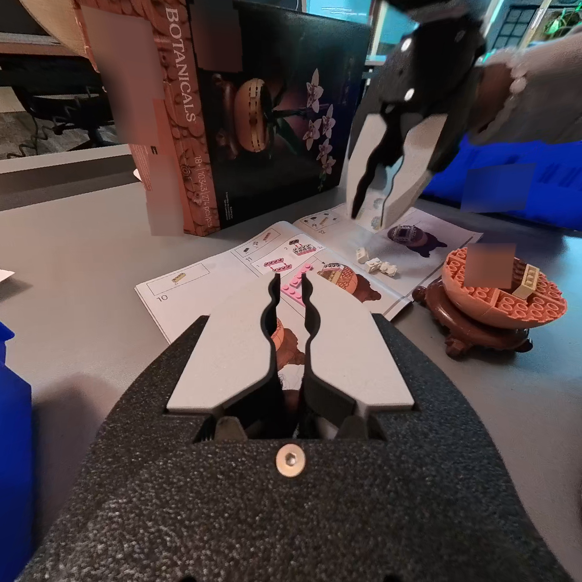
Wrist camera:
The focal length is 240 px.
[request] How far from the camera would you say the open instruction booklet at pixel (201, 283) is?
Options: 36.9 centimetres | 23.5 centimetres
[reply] 23.5 centimetres
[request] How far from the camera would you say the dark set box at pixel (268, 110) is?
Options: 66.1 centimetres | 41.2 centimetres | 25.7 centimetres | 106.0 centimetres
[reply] 25.7 centimetres
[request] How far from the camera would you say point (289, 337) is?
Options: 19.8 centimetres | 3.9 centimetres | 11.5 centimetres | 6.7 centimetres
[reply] 19.8 centimetres
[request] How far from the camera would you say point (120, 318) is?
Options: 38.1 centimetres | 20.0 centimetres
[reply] 20.0 centimetres
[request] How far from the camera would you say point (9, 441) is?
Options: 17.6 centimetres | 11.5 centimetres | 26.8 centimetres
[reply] 11.5 centimetres
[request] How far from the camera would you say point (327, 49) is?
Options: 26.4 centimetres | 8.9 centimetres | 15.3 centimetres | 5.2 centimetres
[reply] 26.4 centimetres
